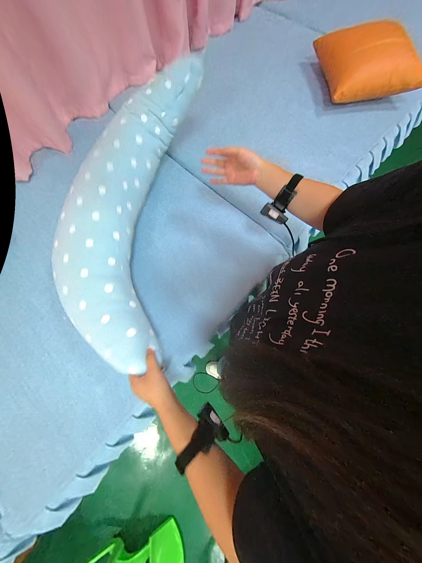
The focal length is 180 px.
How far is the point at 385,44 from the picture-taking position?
2.347ft

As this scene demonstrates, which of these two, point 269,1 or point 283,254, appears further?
point 269,1

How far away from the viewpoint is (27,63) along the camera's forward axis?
62.2 centimetres

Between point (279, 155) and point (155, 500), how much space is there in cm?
222.1

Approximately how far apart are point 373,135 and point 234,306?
0.907 meters

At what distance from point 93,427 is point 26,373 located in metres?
0.259

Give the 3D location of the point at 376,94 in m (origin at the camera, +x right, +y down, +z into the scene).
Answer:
(0.704, -0.796, 0.765)

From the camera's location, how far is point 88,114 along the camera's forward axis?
2.603 feet

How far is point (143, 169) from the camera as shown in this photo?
0.579 meters

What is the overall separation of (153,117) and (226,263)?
0.517 meters

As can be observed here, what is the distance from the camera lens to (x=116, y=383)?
1.720 ft

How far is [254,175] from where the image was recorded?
1.494 ft

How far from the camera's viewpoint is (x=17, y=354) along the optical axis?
0.546m

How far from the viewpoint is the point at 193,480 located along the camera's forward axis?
0.287m

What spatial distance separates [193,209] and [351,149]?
0.690 meters

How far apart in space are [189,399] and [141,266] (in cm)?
67.4

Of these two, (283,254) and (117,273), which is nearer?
(117,273)

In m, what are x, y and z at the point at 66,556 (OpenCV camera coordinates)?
(-0.887, 1.689, 1.102)

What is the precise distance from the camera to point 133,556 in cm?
107.3

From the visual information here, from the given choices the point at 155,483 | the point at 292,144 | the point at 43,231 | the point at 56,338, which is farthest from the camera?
the point at 155,483

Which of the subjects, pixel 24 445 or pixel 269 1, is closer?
pixel 24 445

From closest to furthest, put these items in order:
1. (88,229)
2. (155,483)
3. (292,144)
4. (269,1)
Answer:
(88,229) < (292,144) < (269,1) < (155,483)

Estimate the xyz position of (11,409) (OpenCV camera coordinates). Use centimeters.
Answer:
(-55.5, 35.8, 50.0)
